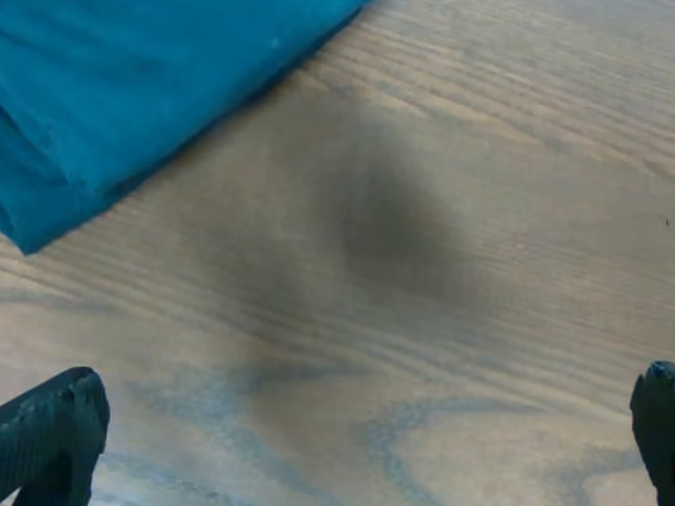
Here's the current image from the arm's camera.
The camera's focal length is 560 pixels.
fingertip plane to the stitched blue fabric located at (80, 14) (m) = 0.238
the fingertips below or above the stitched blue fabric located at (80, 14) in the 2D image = below
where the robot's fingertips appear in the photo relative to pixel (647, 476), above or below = above
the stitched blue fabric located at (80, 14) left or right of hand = left
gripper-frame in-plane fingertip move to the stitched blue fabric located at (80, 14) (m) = 0.156 to the left and 0.029 up
